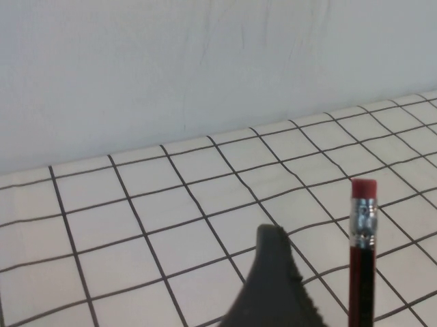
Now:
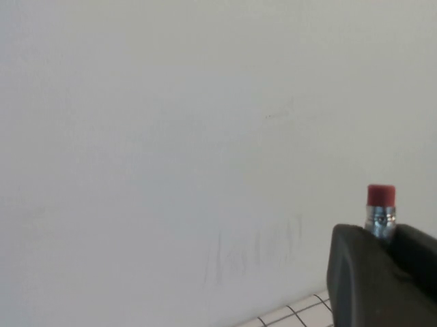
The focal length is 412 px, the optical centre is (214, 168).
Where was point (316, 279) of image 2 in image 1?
[344, 95]
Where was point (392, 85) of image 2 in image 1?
out of view
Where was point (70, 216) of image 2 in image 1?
out of view
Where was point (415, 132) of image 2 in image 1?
out of view
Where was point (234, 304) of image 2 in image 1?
[237, 98]
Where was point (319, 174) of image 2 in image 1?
out of view
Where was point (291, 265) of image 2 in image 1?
[322, 60]
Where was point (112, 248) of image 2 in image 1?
out of view
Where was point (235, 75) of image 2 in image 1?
out of view
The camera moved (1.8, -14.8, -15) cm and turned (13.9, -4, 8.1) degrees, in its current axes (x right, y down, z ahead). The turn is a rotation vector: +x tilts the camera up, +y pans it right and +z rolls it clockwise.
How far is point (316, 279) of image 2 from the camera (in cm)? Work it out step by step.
In image 1: (344, 95)
Lens distortion: small
Corrected for the turn = (344, 95) rotated by (-13.9, 4, -8.1) degrees = (369, 175)
Disparity in y = 175 − 279 = -104 px
Pixels from centre = 175 − 168 = 7 px
Depth = (focal length × move down − pixels from centre × move ahead) / disparity = (412 × (-14.8) − 7 × (-15)) / (-104) = (-6097.6 − (-105)) / (-104) = -5992.6 / (-104) = 57.6 cm
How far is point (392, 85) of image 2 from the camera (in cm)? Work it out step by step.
In image 1: out of view, so can't triangulate
Estimated depth ≈ 50.4 cm
